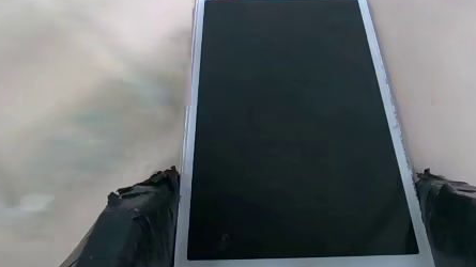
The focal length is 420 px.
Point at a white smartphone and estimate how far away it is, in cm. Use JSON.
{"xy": [301, 234], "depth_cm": 9.2}
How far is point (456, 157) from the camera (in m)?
0.114
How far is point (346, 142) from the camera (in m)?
0.105
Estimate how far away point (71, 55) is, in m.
0.138
